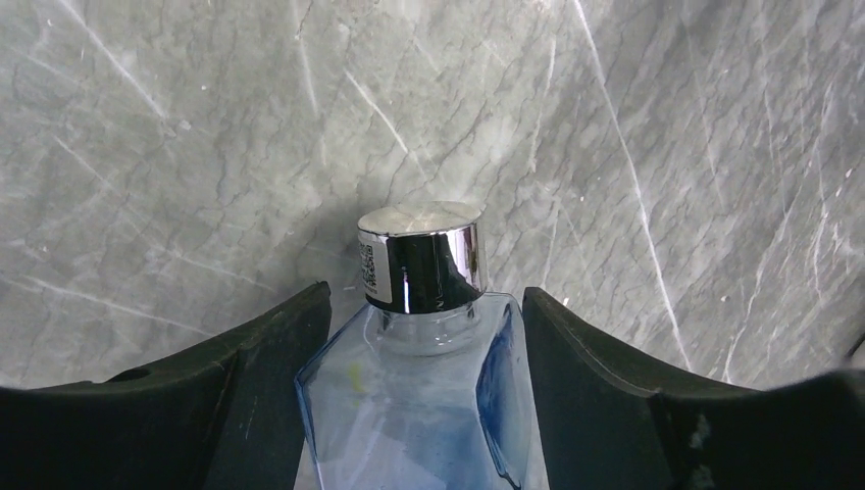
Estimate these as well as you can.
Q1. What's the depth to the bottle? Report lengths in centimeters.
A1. approx. 12.1 centimetres

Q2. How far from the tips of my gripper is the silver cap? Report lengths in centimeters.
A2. approx. 3.9 centimetres

